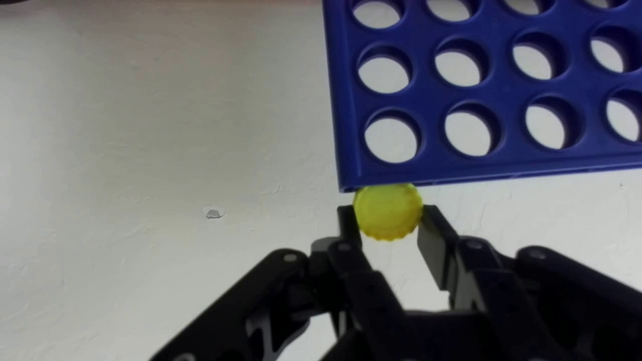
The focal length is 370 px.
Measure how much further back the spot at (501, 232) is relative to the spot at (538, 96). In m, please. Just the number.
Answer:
0.237
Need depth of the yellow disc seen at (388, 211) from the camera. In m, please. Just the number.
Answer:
0.156
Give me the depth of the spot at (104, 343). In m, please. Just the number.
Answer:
0.316
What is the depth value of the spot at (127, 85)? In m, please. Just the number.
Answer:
0.355
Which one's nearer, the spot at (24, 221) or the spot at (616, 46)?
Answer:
spot at (616, 46)
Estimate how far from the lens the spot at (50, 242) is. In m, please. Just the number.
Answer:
0.320
